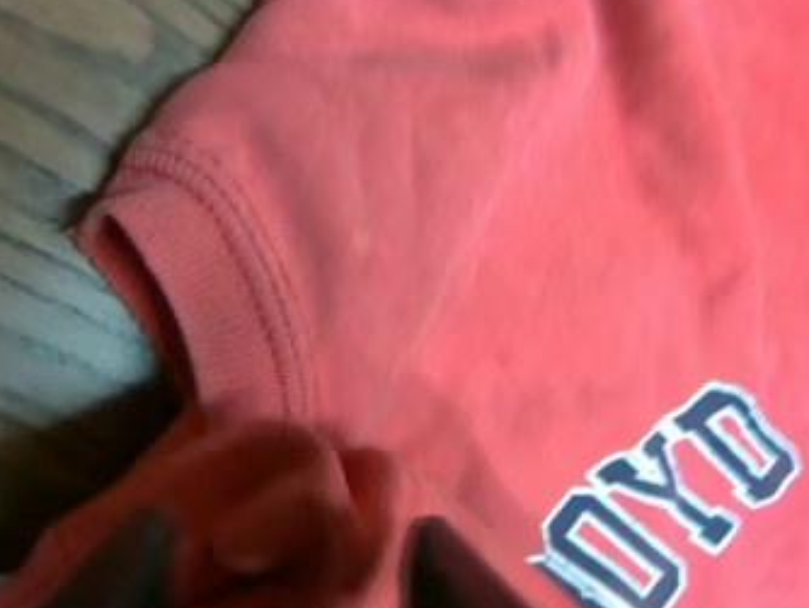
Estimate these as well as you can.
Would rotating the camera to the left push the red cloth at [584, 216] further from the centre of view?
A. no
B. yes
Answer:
B. yes
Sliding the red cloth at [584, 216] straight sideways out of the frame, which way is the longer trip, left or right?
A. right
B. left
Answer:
B. left
